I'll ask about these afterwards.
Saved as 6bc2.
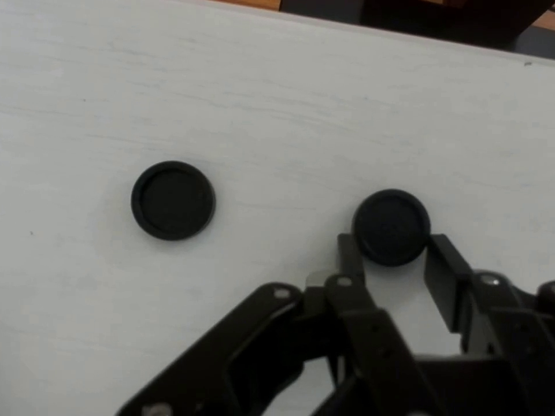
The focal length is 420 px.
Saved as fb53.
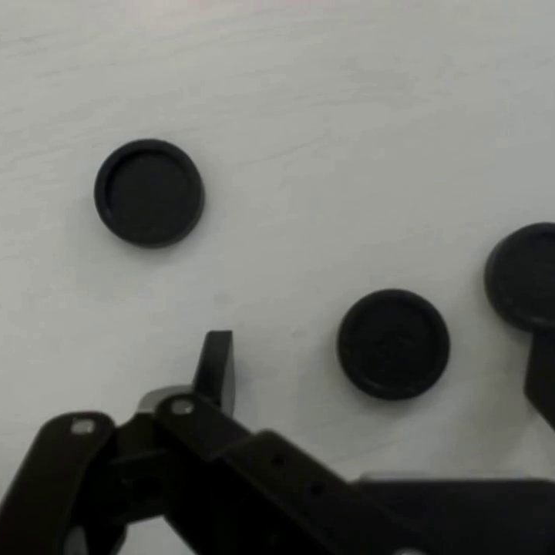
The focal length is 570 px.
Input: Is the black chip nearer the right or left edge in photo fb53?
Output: Left
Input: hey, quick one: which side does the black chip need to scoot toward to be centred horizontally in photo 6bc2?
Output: Right
